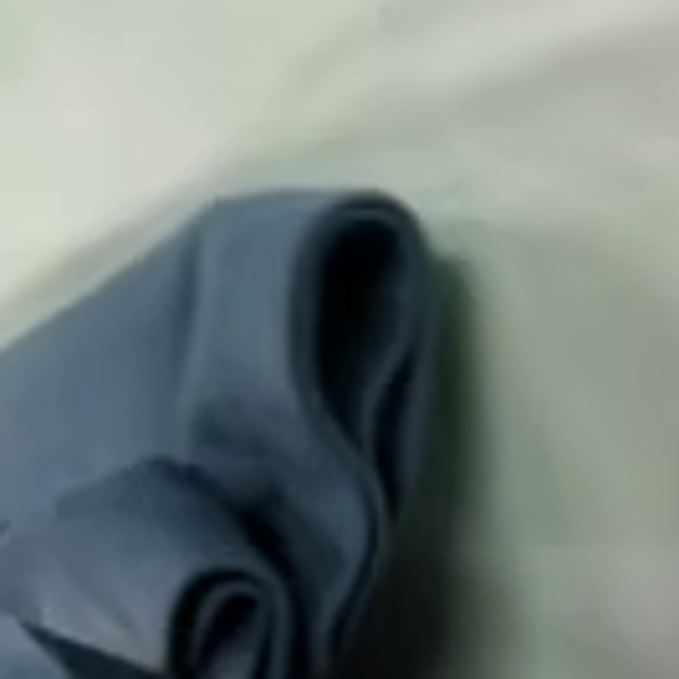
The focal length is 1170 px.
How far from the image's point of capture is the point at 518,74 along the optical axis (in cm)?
13.5

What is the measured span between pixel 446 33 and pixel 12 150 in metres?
0.108

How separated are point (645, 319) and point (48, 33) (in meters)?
0.117

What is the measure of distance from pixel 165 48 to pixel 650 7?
80 millimetres

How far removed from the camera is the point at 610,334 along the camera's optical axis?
0.451 feet

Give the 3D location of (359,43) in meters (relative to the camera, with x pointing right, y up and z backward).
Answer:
(0.002, 0.037, -0.151)

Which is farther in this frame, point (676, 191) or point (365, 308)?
point (365, 308)

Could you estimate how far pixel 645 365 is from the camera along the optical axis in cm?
13.5

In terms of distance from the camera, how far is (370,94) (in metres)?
0.152

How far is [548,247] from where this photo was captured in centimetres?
14.0

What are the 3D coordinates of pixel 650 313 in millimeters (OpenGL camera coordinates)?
(34, 3, -133)

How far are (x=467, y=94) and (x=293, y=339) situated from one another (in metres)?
0.051

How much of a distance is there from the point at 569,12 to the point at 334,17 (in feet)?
0.113

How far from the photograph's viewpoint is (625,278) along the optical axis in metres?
0.134

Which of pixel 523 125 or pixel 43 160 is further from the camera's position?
pixel 43 160

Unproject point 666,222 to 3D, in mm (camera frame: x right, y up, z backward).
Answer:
(34, 12, -128)

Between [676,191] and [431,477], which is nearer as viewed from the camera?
[676,191]

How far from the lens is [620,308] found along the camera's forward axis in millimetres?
135

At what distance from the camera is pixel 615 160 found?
0.130 metres

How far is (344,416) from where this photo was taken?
0.181 meters
